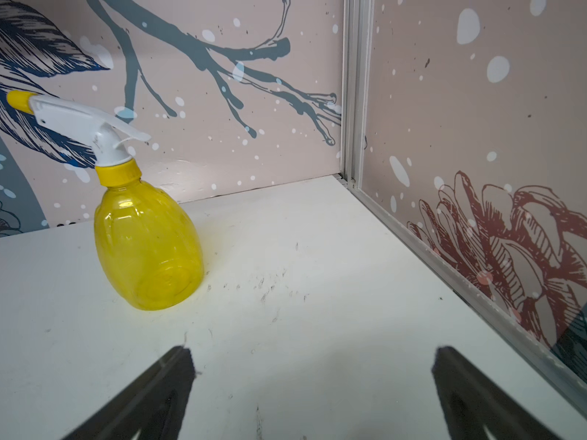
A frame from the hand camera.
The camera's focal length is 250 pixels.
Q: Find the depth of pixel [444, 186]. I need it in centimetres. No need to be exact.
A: 34
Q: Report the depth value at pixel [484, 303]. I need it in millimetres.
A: 296
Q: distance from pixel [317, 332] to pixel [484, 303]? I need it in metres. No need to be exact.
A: 0.23
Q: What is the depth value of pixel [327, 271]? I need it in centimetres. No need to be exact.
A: 30
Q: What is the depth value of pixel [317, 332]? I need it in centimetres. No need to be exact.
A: 24
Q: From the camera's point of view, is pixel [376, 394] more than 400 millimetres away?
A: nope
